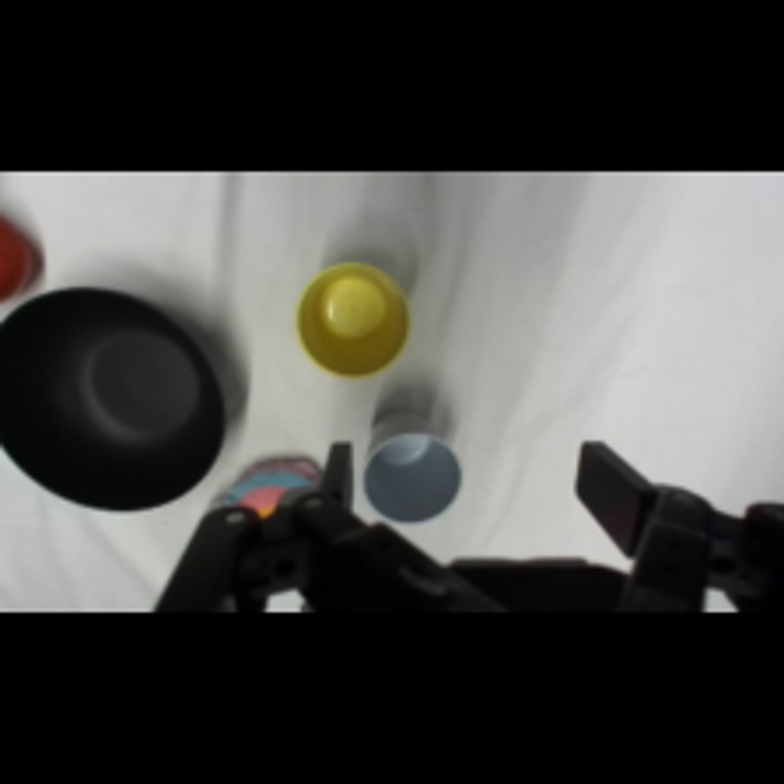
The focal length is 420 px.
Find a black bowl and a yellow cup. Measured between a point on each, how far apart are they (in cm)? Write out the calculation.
Black bowl: at (106, 404), depth ≈ 36.8 cm
Yellow cup: at (355, 320), depth ≈ 36.3 cm
Difference in the image plane ≈ 22.8 cm
Depth difference = 36.8 - 36.3 = 0.5 cm
Total distance = √(difference in the image plane² + depth difference²) = √(22.8² + 0.5²) = 22.8 cm
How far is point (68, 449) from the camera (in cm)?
34.8
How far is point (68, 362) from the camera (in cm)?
34.6
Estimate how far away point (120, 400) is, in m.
0.369
